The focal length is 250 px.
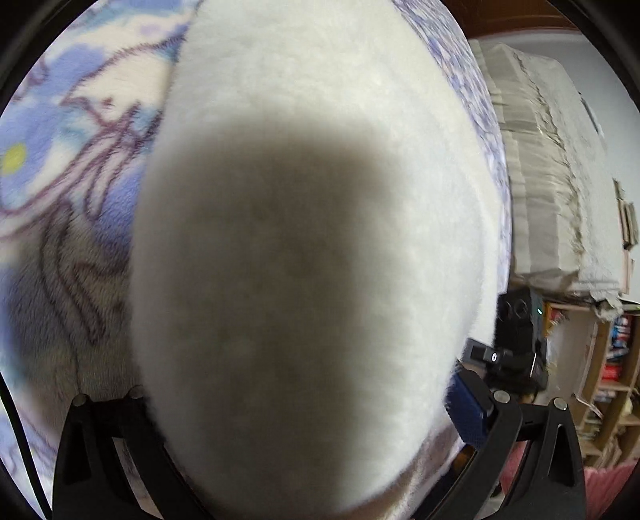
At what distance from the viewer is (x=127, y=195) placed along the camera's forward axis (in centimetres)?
5.6

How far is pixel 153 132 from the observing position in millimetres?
58

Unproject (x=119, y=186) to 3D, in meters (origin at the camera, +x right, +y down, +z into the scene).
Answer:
(-0.061, -0.026, 0.054)

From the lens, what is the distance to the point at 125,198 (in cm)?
5.6

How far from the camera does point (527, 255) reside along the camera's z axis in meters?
0.71

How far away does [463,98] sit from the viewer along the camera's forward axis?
11.67 inches

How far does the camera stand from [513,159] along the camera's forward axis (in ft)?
2.39

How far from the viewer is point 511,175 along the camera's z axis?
29.43 inches

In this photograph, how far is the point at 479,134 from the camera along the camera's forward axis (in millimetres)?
316

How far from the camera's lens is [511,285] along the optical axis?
82.5 cm

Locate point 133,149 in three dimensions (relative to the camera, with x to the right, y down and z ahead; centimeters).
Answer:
(-5.9, -3.9, 5.5)
